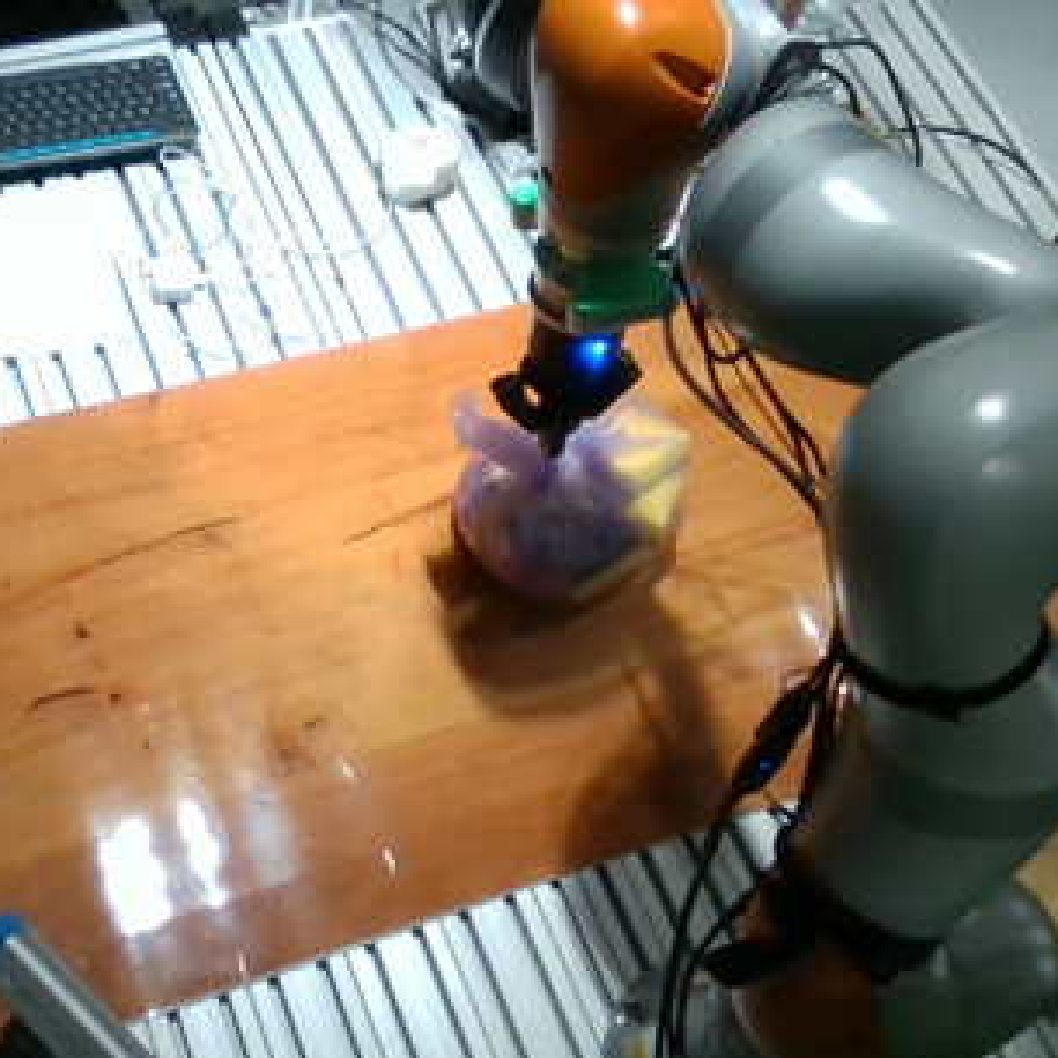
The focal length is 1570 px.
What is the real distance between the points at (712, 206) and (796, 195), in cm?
5.4
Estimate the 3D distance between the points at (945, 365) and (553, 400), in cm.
51.9
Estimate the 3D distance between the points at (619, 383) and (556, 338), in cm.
10.8
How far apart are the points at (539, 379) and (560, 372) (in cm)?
1.7
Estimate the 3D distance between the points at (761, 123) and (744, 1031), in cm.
54.9
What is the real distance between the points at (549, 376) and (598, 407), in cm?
7.1
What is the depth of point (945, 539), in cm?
75.0
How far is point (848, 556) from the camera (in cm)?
80.0
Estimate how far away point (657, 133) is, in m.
1.01
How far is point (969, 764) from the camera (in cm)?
85.0
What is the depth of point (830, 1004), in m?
0.94
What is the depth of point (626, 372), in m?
1.29
